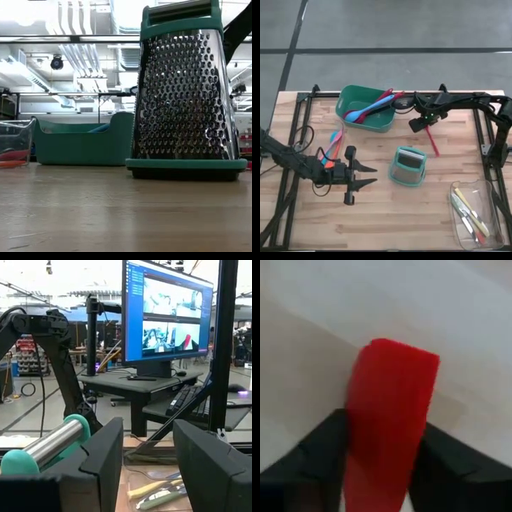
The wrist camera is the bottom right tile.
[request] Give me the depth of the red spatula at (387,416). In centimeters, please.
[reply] Approximately 8.3 centimeters.
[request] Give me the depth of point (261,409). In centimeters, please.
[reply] Approximately 9.6 centimeters.
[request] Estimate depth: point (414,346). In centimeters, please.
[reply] Approximately 8.8 centimeters.
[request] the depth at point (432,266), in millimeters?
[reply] Approximately 89 millimeters.
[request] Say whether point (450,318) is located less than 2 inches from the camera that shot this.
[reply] No.
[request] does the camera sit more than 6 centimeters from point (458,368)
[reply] Yes.
